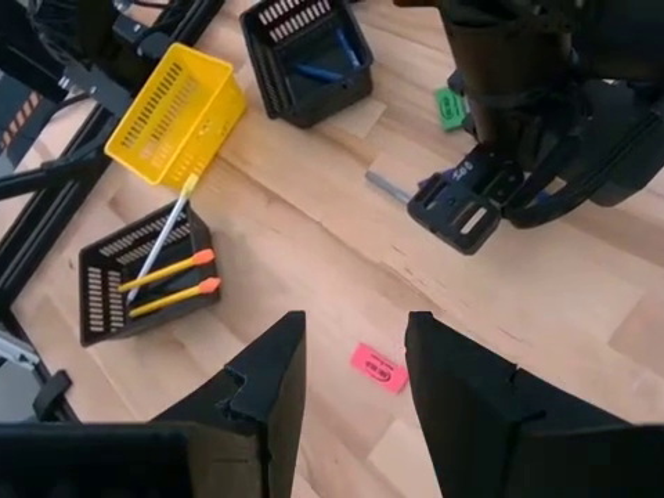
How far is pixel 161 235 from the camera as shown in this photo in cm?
45.2

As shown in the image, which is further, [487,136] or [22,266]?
[22,266]

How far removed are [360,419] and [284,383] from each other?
326 mm

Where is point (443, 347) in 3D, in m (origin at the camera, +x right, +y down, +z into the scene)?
(0.021, 0.019, 0.085)

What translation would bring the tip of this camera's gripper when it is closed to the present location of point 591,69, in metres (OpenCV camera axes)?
(0.108, -0.099, 0.093)

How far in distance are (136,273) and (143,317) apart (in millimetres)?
63

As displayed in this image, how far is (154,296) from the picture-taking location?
1.581 feet

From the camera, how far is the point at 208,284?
1.264 feet

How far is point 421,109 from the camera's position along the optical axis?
43.4 cm

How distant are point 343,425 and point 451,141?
267 millimetres

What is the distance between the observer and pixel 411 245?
1.306 ft

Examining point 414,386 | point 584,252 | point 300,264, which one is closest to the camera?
point 414,386

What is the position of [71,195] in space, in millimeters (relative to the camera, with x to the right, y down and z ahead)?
(-346, -71, 584)

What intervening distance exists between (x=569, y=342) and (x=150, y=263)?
39.5cm

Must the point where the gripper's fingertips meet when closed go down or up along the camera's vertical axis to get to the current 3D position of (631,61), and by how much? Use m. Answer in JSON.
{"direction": "up", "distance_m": 0.094}

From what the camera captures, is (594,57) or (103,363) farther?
(103,363)

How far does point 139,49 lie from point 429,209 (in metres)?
0.462

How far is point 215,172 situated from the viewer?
0.516 meters

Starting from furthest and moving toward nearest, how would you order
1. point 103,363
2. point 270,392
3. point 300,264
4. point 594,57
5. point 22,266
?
point 22,266, point 103,363, point 300,264, point 594,57, point 270,392

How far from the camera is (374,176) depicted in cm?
43.2

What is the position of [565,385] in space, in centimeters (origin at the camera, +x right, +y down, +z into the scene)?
(16.6, 9.7, 32.3)

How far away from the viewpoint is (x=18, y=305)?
0.590m

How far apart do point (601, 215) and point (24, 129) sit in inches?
108.08

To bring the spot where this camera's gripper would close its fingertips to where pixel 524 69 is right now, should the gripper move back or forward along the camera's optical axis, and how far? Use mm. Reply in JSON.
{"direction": "forward", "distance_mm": 108}

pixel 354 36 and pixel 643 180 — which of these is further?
pixel 354 36

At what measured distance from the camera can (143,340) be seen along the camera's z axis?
1.596ft

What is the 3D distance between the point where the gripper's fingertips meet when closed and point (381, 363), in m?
0.278
